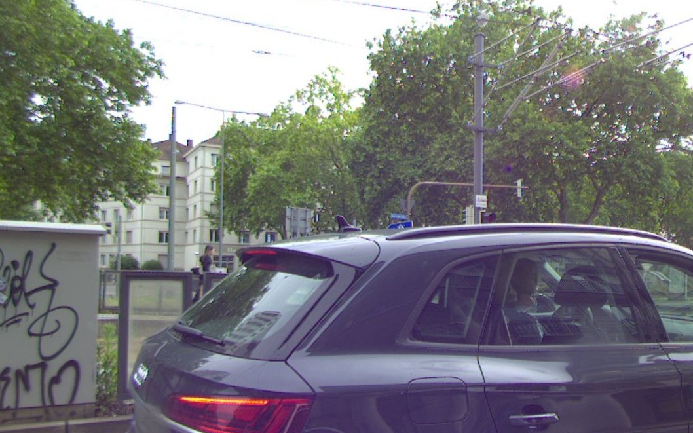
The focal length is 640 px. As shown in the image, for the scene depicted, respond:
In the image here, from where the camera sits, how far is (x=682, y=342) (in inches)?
103

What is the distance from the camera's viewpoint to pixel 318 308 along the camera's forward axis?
2.20 m

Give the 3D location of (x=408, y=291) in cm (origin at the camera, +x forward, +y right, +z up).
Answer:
(233, 23, -27)

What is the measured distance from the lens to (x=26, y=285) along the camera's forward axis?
14.4 ft

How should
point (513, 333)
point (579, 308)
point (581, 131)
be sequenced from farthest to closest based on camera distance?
1. point (581, 131)
2. point (513, 333)
3. point (579, 308)

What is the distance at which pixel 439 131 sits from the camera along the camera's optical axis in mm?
44142

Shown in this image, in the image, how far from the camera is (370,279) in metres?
2.21

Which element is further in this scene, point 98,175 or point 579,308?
point 98,175

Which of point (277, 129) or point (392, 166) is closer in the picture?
point (392, 166)

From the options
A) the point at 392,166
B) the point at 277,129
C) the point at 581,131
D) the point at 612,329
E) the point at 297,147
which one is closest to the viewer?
the point at 612,329

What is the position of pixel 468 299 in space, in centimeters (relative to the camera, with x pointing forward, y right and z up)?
(231, 45, -29)

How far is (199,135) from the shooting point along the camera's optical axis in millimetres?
82585

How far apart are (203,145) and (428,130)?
43741mm

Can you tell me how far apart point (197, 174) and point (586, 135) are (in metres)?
55.6

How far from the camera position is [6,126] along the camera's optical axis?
2804 centimetres

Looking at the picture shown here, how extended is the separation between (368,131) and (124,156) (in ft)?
58.0

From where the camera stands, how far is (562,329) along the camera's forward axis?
9.86 feet

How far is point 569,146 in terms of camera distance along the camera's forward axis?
113 feet

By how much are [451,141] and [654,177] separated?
13.8 m

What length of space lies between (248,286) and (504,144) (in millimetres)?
35127

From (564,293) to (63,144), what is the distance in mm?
35802

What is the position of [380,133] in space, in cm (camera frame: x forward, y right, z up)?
(4750, 259, 581)
